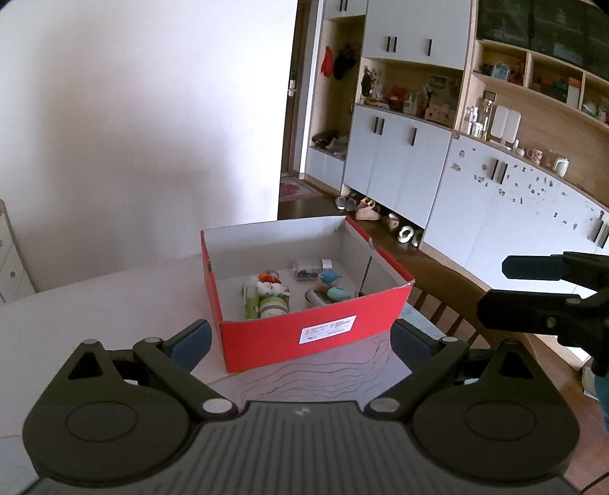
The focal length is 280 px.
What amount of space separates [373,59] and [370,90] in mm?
307

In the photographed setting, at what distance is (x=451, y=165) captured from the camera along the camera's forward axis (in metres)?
1.718

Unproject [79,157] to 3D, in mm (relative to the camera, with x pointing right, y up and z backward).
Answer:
(-813, 351, -766)

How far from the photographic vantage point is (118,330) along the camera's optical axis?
1.242 ft

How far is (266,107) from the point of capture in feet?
3.650

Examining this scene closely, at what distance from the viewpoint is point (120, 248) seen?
3.436ft

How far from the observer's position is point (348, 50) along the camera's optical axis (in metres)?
2.378

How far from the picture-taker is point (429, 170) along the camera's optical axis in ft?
6.191

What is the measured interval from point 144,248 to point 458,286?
118.0 centimetres

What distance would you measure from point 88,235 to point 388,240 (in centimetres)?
204.0

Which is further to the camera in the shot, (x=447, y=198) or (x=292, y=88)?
(x=292, y=88)

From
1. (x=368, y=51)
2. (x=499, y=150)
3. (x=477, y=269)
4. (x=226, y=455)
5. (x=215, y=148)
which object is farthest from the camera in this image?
(x=368, y=51)

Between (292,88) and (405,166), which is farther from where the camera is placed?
(292,88)

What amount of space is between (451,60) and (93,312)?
222.8cm

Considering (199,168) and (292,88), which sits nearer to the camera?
(199,168)

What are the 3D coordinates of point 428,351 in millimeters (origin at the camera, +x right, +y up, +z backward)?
(48, -37, -97)

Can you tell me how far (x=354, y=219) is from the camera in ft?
8.230

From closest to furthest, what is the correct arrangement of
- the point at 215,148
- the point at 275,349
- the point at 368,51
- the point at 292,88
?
the point at 275,349 < the point at 215,148 < the point at 368,51 < the point at 292,88

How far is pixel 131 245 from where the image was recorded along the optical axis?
42.34 inches

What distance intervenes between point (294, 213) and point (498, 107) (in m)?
1.897

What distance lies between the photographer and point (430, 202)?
195.9cm

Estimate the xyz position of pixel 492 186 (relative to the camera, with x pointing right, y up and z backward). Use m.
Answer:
(1.228, 0.430, -1.512)

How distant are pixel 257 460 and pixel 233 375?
1.141ft
